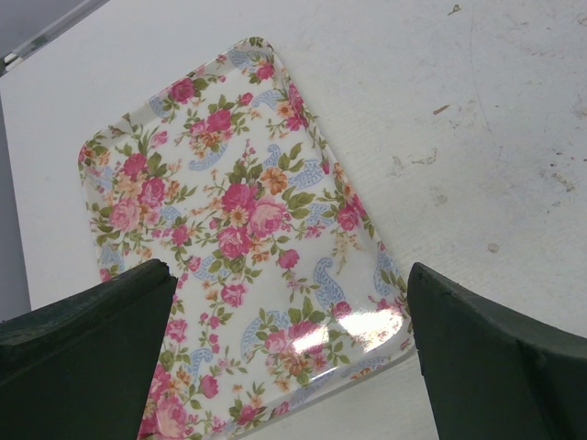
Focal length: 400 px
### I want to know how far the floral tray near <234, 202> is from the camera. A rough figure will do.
0.32 m

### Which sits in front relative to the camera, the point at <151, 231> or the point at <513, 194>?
the point at <513, 194>

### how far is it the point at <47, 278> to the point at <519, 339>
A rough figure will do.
0.40 m

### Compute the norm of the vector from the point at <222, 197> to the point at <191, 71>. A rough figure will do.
0.14 m

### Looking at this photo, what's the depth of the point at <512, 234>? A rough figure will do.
0.25 m

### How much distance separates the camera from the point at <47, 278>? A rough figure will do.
0.37 m

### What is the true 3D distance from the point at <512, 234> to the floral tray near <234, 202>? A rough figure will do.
0.20 m

